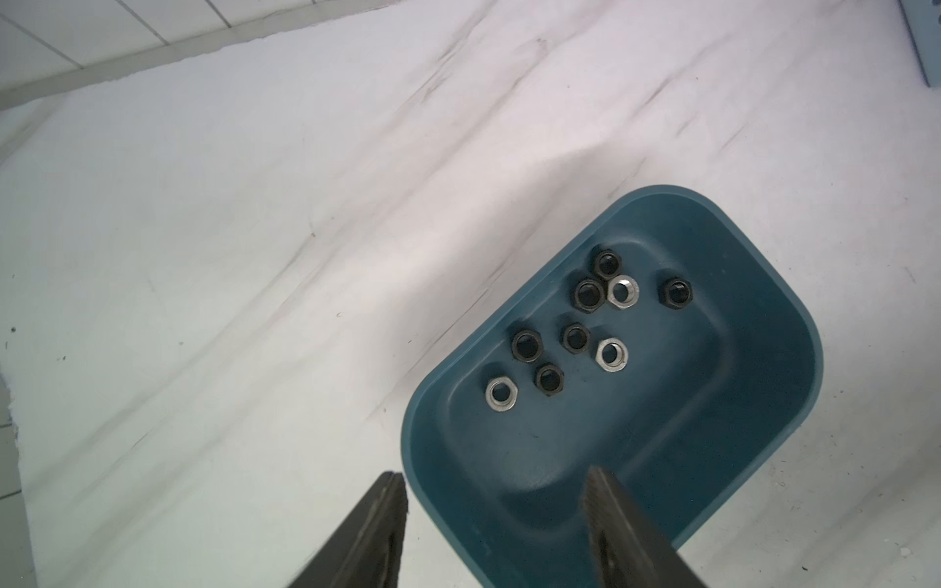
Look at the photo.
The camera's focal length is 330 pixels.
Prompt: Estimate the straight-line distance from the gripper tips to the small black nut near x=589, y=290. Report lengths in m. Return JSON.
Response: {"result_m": 0.183}

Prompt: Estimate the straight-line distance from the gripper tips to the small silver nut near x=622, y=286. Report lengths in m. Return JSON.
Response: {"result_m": 0.201}

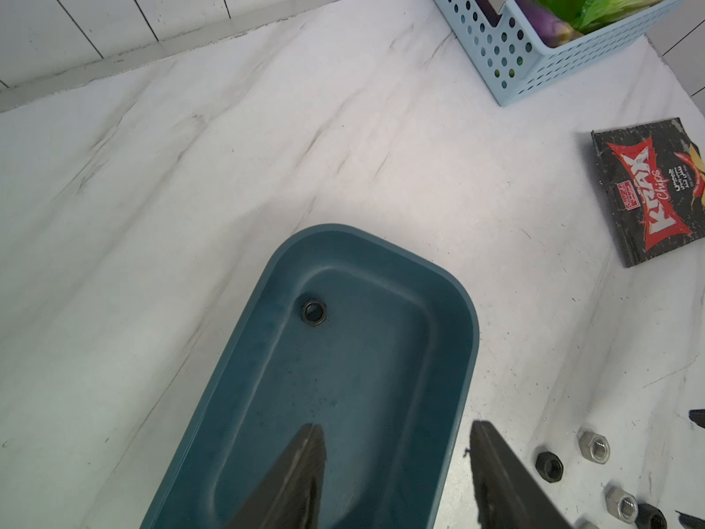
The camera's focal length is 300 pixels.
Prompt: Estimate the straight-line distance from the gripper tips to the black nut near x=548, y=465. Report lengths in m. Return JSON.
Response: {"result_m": 0.270}

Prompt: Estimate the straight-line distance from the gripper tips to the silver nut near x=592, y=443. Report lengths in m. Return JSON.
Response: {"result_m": 0.296}

